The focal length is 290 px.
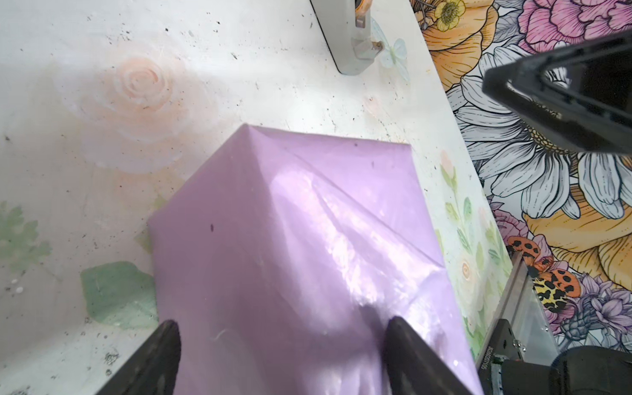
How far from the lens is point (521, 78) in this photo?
0.577ft

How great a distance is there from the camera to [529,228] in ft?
2.10

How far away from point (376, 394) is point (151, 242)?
0.455 feet

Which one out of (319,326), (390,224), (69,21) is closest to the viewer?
(319,326)

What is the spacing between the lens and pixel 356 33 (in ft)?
1.10

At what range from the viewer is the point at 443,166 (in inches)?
19.62

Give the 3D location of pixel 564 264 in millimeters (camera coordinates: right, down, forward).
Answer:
(472, 116, 624)

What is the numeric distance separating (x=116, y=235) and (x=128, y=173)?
0.04 m

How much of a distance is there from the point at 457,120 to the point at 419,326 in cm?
65.1

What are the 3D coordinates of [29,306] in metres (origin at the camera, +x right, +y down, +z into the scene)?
(-0.136, 0.049, 0.126)

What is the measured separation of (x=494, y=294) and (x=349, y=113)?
0.38 m

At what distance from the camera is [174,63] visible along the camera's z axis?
0.658 feet

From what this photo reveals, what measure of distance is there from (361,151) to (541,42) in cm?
62.6

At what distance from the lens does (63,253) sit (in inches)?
5.42

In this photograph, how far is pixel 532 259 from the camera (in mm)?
655

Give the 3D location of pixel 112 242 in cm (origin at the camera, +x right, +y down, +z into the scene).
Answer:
(-11.6, 2.4, 15.4)

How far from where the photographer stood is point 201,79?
0.21 meters

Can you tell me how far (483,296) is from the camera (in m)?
0.48

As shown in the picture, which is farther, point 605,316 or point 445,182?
point 605,316

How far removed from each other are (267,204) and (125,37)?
0.18 m

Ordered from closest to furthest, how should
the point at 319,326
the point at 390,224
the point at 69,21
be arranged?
the point at 319,326 → the point at 390,224 → the point at 69,21

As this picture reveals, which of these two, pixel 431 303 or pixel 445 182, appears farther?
pixel 445 182
